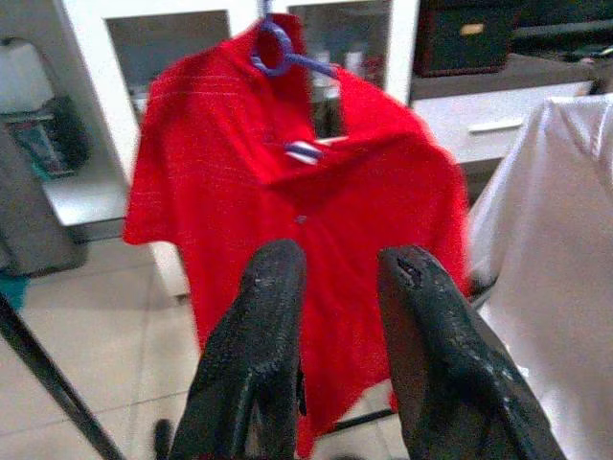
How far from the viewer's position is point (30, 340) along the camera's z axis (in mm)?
383

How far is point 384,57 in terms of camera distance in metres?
0.871

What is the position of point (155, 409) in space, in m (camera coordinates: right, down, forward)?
(-0.354, 0.408, 0.871)

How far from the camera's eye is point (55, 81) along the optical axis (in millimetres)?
1032

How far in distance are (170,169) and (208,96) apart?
0.097 meters

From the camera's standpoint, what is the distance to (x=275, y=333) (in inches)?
2.56

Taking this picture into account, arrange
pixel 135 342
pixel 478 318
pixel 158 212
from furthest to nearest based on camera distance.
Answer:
pixel 135 342, pixel 158 212, pixel 478 318

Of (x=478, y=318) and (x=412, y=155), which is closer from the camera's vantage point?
(x=478, y=318)

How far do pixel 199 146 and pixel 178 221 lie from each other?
0.102 m

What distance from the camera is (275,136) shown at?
347 mm

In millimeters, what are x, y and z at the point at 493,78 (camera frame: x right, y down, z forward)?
(447, -373, 942)

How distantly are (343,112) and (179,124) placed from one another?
0.570 ft

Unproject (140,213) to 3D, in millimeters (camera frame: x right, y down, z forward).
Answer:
(-195, -19, 440)

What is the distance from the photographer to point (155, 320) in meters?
1.043

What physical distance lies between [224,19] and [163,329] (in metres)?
0.762

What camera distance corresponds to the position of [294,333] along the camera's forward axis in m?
0.068

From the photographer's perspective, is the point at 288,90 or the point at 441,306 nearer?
the point at 441,306

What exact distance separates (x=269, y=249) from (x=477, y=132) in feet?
3.439

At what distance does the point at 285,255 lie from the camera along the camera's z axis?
8.4cm

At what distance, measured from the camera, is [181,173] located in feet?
1.306

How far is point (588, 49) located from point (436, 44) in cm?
47.7

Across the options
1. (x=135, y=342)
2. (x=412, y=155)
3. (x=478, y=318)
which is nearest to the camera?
(x=478, y=318)

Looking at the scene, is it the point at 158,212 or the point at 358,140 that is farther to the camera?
the point at 158,212
